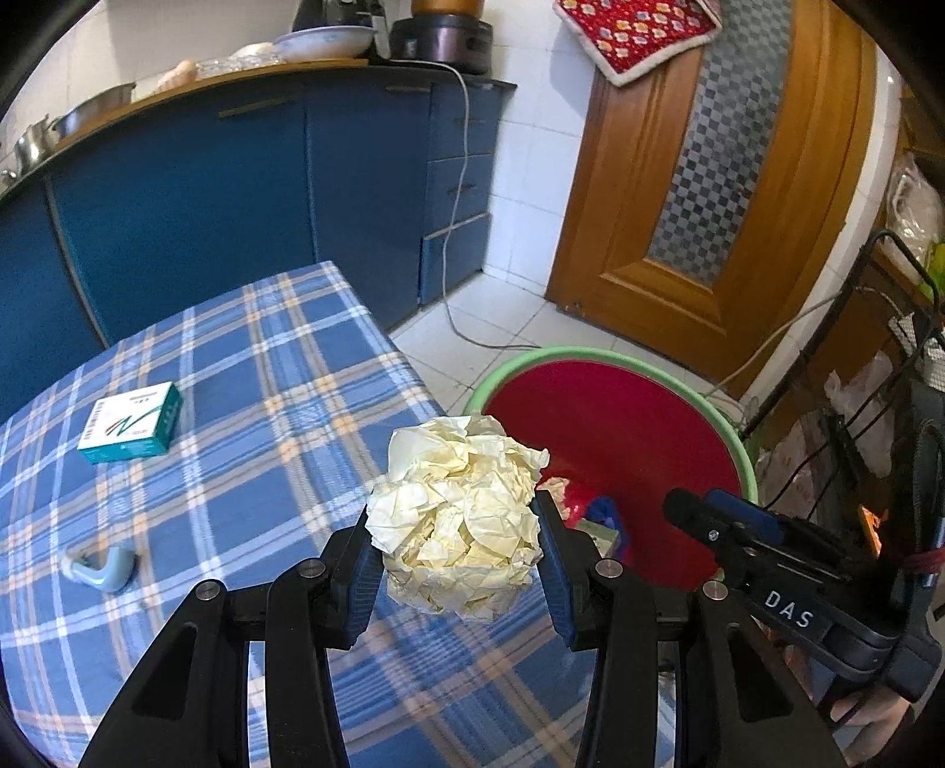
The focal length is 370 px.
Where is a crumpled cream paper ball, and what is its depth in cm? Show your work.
Pixel: (457, 514)
Opposite edges: (366, 508), (539, 522)
Size in the image = √((539 − 366)² + (522 − 508)²) = 174 px
Real size ≈ 4.8 cm
Depth = focal length × real size ÷ size in the image = 370 × 4.8 ÷ 174 = 10.2 cm
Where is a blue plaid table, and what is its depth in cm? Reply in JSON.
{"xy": [237, 366], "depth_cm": 23.2}
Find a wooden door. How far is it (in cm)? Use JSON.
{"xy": [709, 178], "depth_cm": 71.6}
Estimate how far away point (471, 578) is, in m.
0.086
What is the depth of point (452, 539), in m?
0.090
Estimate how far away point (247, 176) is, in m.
0.442
